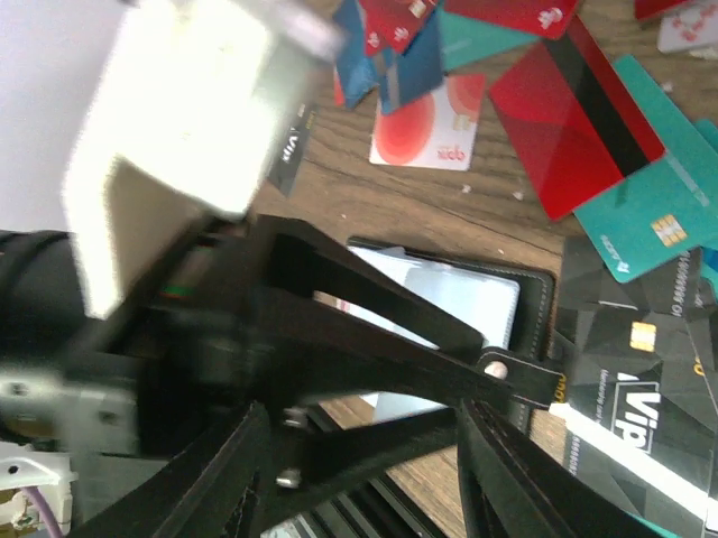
<question>Given the red card at column 552, row 17 and the black cover at column 530, row 342, which one is farther from the end-effector's fingertips?</question>
<answer>The red card</answer>
<question>camera frame: the location of the thin credit card at column 577, row 128 relative to the red card at column 552, row 17, as left/right, up/down, forward/back distances? Give it in centimeters. Roughly is fine.</question>
<answer>Right by 1 centimetre, down by 6 centimetres, back by 1 centimetre</answer>
